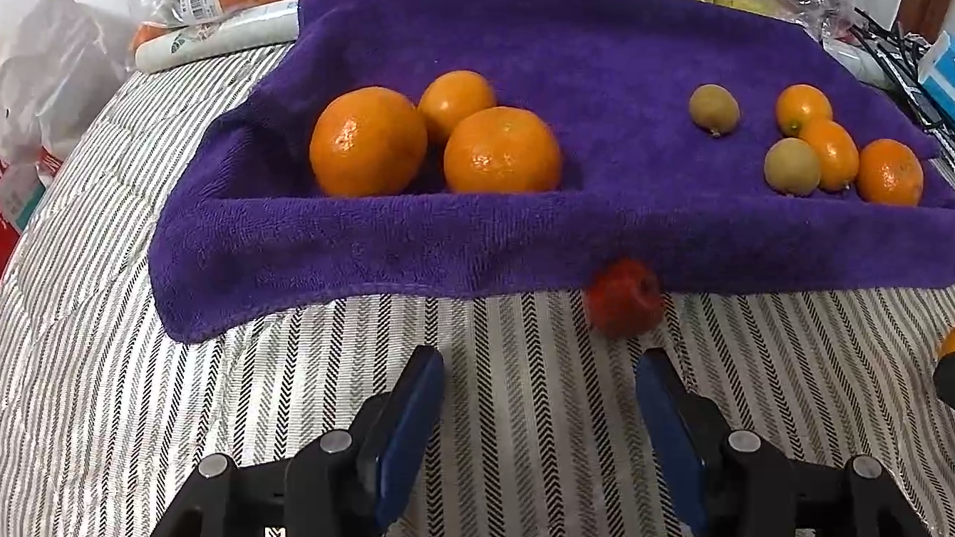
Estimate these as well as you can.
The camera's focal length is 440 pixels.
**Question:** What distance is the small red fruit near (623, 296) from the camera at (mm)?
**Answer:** 122 millimetres

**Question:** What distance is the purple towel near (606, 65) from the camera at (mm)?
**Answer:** 240 millimetres

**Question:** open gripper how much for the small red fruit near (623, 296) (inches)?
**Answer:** 1 inch

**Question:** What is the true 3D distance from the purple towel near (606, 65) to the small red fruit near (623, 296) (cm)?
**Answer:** 17 centimetres

